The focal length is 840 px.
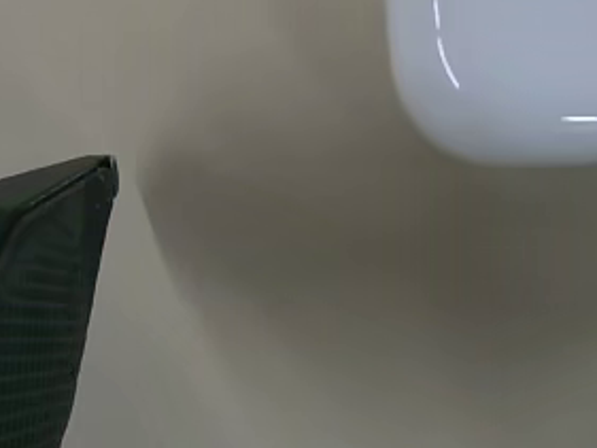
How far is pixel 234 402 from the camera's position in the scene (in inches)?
4.32

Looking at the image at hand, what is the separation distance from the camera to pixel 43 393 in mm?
81

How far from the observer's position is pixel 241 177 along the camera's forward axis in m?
0.108

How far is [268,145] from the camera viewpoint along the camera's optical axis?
0.106 metres

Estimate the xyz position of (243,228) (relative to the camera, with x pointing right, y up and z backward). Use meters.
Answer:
(-0.007, 0.000, -0.108)

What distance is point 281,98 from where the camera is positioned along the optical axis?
0.345ft

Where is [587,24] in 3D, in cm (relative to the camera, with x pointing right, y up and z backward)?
(2.6, 1.8, -7.4)

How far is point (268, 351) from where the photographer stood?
0.109m

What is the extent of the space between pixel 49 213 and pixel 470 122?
0.040 meters

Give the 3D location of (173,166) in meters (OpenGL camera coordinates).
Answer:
(-0.016, 0.008, -0.109)

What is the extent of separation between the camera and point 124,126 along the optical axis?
10.9 centimetres

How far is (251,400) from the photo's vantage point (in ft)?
0.359

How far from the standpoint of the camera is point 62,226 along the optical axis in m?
0.083
